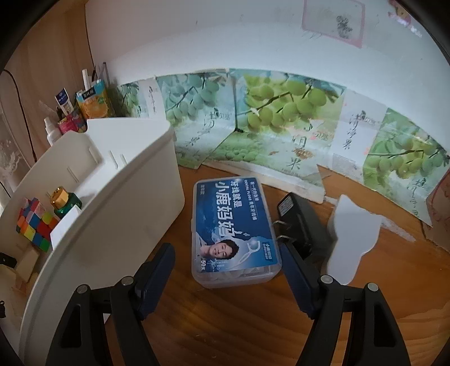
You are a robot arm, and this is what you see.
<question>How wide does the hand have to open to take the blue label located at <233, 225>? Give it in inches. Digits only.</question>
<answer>2.0</answer>
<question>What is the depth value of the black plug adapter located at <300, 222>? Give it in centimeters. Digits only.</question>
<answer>11.8</answer>
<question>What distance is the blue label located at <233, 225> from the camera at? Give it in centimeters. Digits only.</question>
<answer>12.0</answer>
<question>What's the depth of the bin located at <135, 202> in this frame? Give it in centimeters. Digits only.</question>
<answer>10.2</answer>
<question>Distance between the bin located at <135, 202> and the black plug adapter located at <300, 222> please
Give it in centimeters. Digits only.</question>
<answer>11.5</answer>
